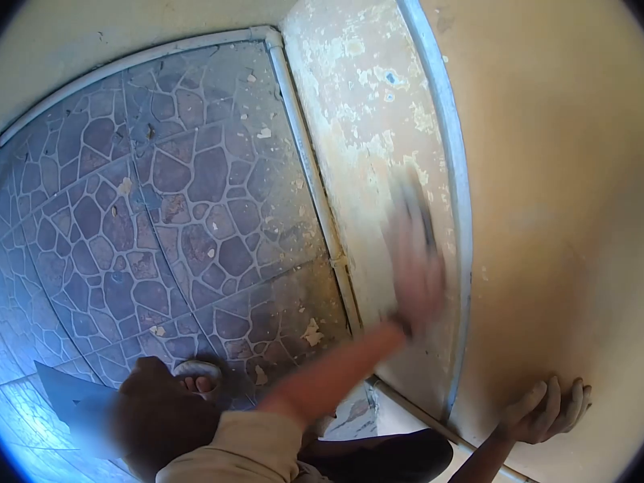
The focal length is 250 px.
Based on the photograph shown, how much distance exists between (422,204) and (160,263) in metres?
0.404

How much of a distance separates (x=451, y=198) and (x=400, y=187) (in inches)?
2.56

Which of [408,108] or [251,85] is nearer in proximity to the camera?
[408,108]

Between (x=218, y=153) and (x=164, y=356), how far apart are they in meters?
0.392

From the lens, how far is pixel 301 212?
45.7 centimetres

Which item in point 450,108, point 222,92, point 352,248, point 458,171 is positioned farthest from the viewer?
point 352,248

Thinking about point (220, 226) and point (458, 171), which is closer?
point (458, 171)

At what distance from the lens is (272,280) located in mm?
459

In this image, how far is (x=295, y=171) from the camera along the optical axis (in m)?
0.438

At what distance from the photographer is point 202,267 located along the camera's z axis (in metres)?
0.389

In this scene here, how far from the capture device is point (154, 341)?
1.185 feet

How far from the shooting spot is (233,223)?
1.326ft

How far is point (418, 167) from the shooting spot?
0.261 m

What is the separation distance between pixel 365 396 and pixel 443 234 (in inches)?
25.34

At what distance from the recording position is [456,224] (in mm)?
251

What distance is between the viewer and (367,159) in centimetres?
32.4

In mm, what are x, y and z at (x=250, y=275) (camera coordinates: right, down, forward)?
(-130, 62, 435)

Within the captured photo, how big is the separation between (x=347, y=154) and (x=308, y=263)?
22.8cm

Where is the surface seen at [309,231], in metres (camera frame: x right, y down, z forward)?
(-0.024, -0.018, 0.473)

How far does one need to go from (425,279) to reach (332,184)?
0.769 ft

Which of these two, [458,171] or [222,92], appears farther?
[222,92]

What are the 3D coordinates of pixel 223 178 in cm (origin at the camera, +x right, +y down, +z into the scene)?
(-16.3, -10.4, 37.9)

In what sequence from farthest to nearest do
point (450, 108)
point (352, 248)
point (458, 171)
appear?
1. point (352, 248)
2. point (458, 171)
3. point (450, 108)
